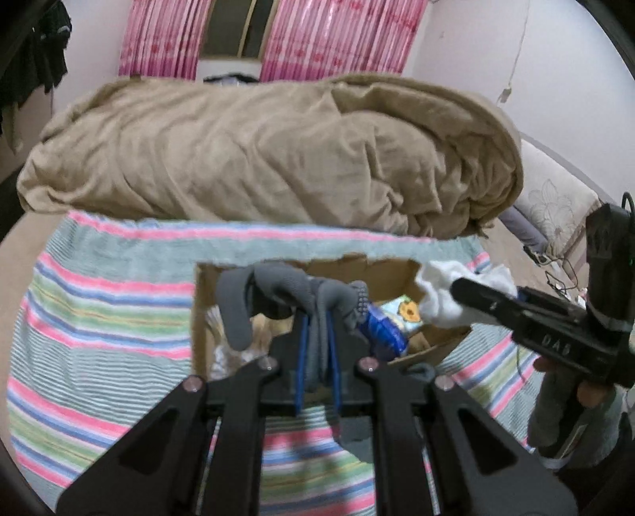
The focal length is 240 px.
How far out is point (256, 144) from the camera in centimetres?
35.0

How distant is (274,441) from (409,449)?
0.162 metres

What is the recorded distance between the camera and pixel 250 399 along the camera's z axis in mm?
61

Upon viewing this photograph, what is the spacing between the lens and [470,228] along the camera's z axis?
71.0 centimetres

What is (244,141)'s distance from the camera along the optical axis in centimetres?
35.2

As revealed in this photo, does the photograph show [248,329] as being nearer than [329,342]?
No

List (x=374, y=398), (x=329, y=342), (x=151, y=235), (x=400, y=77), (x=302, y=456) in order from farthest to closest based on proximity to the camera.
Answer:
(x=400, y=77)
(x=151, y=235)
(x=302, y=456)
(x=329, y=342)
(x=374, y=398)

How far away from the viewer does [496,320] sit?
12.7cm

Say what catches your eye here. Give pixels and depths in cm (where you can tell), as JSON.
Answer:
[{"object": "open cardboard box", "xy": [203, 302]}, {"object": "white cloth", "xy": [437, 298], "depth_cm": 16.2}, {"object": "striped sheet", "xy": [99, 318]}, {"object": "blue packet", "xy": [385, 334], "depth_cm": 19.8}, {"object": "pillow", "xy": [556, 206]}, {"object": "grey work glove", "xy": [286, 294], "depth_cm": 11.9}]

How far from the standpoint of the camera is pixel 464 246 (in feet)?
1.499

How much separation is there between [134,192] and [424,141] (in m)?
0.519

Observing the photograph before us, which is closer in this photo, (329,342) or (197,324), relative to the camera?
(329,342)

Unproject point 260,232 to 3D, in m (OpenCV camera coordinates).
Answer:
(-0.078, -0.034, 0.331)

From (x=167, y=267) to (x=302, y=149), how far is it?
0.837ft

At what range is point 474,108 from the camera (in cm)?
32.1

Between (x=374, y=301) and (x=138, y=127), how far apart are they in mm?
500

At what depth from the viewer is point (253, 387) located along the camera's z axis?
0.216ft

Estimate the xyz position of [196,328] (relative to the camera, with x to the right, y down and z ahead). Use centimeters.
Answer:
(-8.9, 5.3, 16.0)
